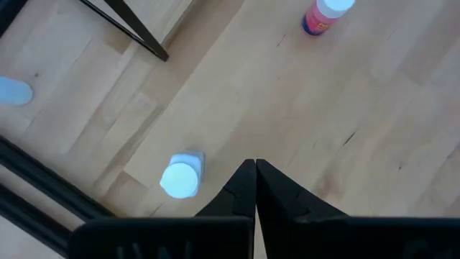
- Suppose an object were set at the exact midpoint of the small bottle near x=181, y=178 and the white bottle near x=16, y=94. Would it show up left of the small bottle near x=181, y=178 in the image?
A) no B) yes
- B) yes
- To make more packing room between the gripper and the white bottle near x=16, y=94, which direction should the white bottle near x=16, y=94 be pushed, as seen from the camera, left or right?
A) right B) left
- B) left
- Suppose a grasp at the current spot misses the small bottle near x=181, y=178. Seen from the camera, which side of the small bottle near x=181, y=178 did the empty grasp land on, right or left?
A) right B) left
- A) right
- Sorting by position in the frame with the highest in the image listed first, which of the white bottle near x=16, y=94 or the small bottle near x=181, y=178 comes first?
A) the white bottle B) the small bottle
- A) the white bottle
